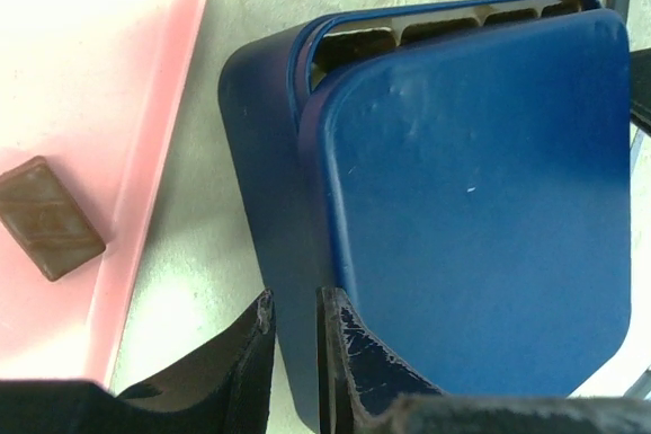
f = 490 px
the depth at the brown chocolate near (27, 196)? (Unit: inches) Roughly 5.5in from the viewpoint.
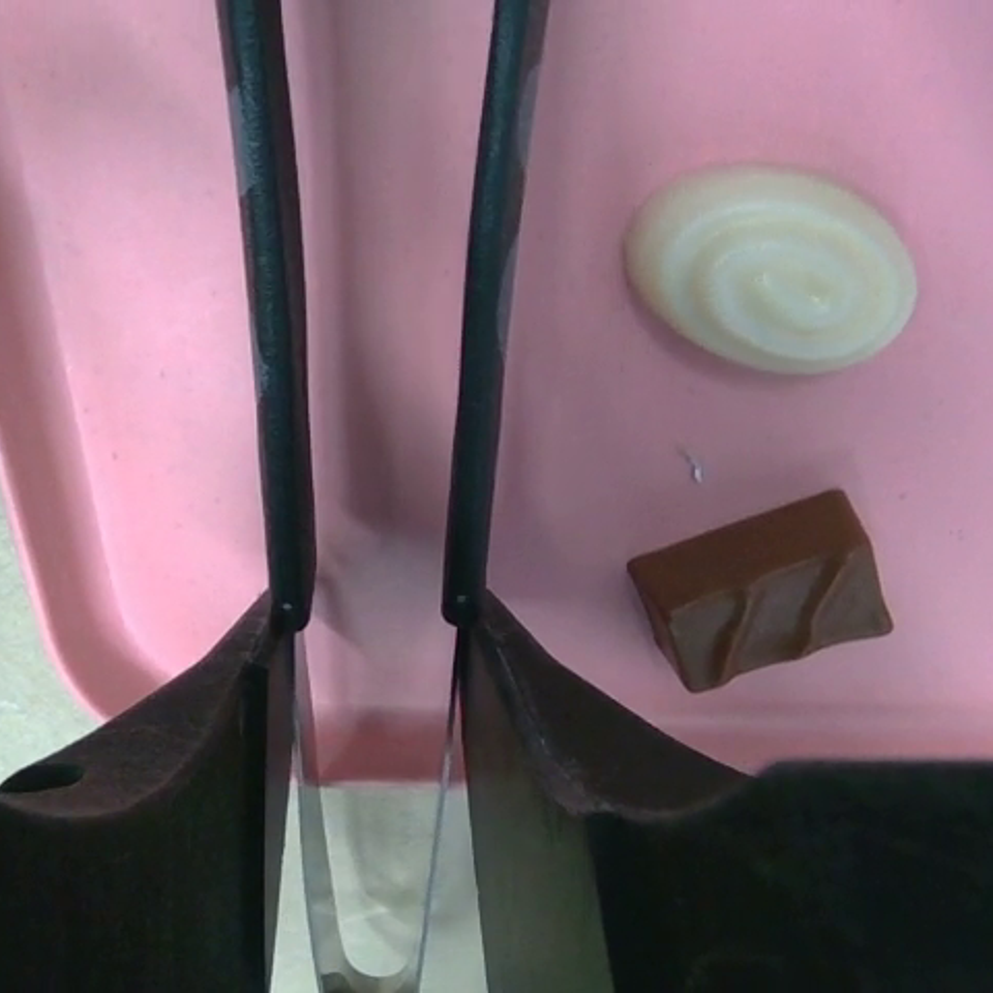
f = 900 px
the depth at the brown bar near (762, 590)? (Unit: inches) Roughly 5.4in from the viewpoint.
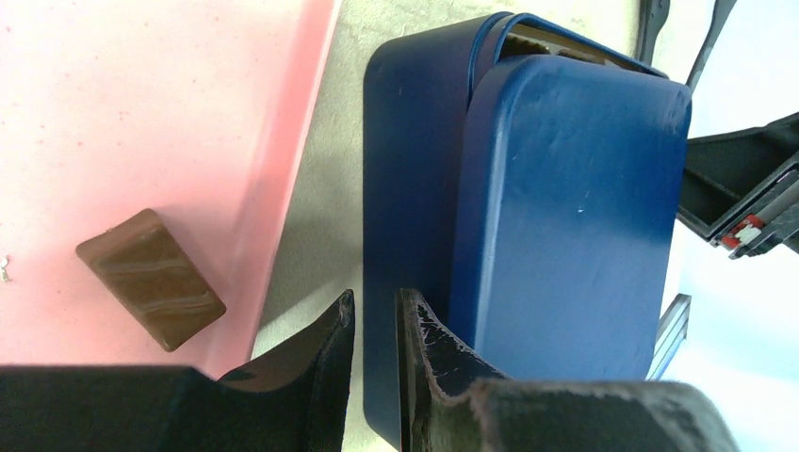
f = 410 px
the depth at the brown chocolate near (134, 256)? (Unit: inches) Roughly 3.9in from the viewpoint.
